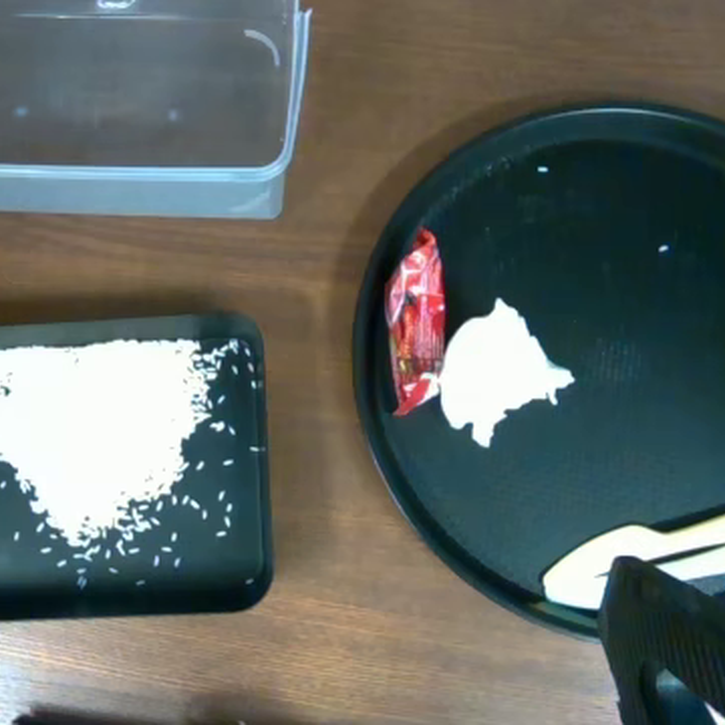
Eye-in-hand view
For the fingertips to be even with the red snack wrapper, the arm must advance 13 inches.
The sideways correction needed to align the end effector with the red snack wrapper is 3 inches right.
